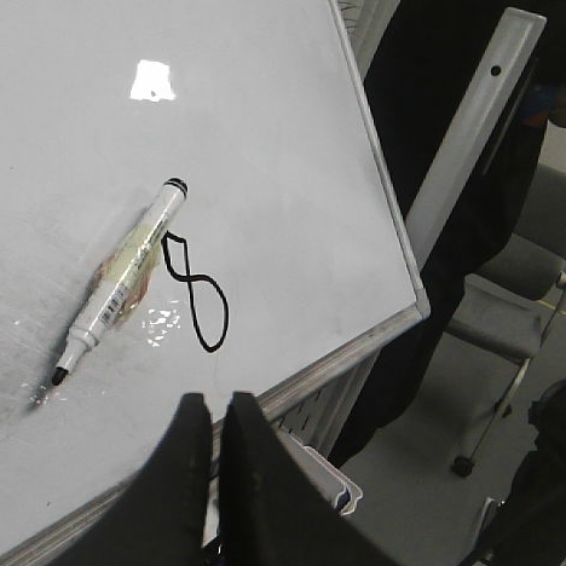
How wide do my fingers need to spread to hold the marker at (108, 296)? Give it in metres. roughly 0.018 m
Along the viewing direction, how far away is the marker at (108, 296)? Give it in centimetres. About 30.7 cm from the camera.
